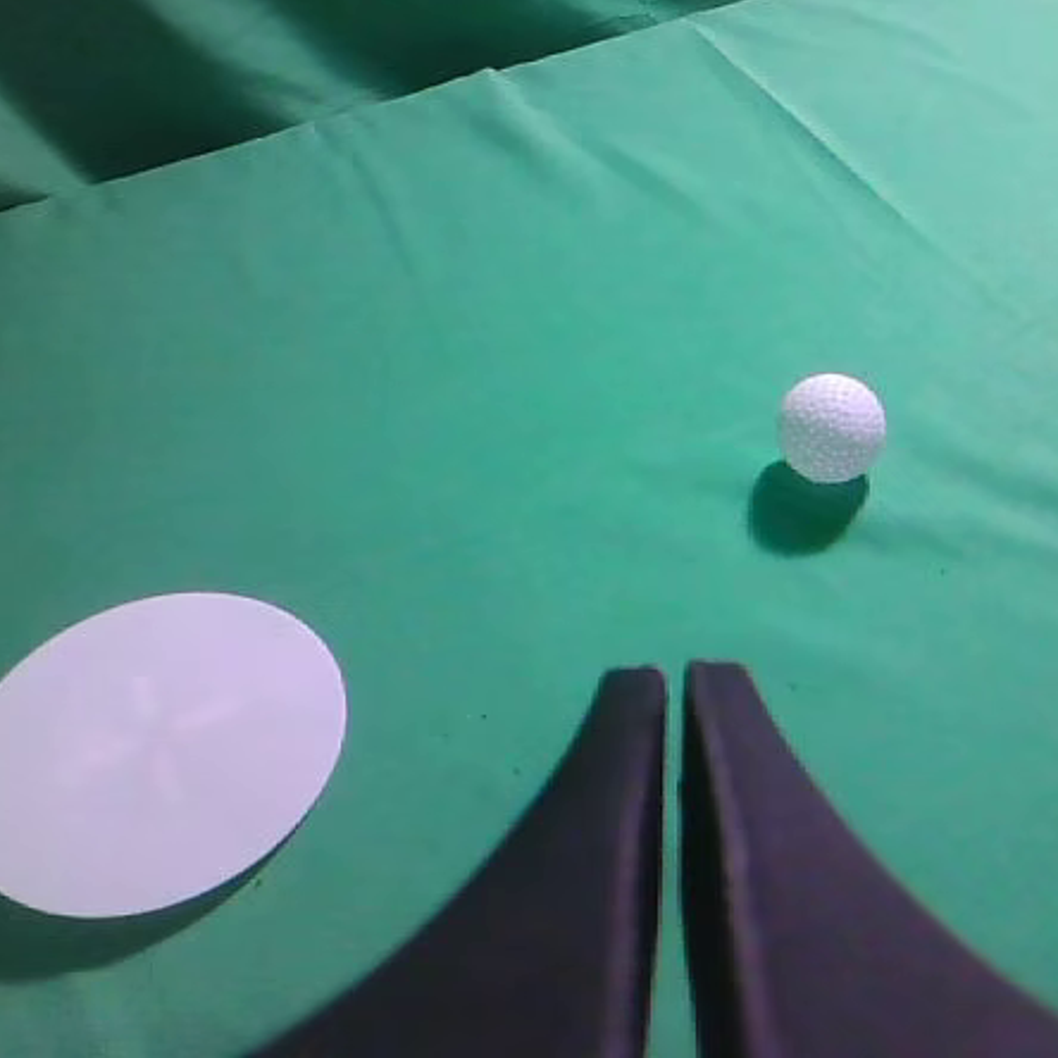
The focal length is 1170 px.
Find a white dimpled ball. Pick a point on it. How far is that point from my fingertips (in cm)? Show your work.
Where the fingertips would meet: at (680, 755), depth ≈ 12.0 cm
White dimpled ball: at (830, 413), depth ≈ 41.8 cm
Forward = object depth − fingertip depth = 41.8 − 12.0 = 29.8 cm
Right of the fingertips ≈ 5.9 cm
Down from the fingertips ≈ -4.4 cm
Total distance = √(forward² + right² + down²) = √(29.8² + 5.9² + (-4.4)²) = 30.7 cm
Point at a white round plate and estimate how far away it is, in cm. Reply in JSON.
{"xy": [158, 747], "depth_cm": 38.2}
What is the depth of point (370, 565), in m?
0.438
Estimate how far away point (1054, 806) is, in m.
0.340
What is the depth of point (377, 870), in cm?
34.9
